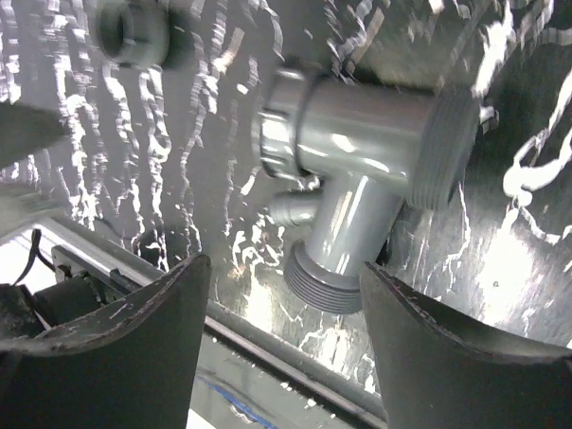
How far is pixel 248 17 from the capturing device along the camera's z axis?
0.832 feet

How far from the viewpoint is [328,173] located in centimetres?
19.6

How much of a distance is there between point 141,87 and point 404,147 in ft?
0.861

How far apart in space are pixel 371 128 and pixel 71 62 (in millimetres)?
358

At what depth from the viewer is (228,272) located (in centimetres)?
33.0

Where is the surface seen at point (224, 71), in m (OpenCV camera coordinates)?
(-0.045, -0.106, 0.276)

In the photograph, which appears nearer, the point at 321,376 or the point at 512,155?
the point at 512,155

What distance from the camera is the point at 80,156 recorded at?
1.388ft

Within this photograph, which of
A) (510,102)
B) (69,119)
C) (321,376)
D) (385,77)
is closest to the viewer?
(510,102)

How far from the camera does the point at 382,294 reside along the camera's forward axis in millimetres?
117

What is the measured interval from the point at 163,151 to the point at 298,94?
19.5 cm

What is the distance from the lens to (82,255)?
1.571 ft

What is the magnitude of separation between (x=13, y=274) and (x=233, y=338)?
473mm

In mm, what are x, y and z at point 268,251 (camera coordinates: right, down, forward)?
(-14, 30, 297)

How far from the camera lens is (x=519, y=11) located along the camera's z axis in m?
0.172

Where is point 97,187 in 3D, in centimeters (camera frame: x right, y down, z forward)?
(-21.4, -3.1, 41.9)

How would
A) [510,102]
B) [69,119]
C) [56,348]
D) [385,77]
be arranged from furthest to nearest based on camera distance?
[69,119] → [385,77] → [510,102] → [56,348]

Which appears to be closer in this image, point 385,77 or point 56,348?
point 56,348

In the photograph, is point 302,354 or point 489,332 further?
point 302,354

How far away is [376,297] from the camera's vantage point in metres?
0.124

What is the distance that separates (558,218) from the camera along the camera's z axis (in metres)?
0.183

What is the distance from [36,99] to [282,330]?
0.404 m

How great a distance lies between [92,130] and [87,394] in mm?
394
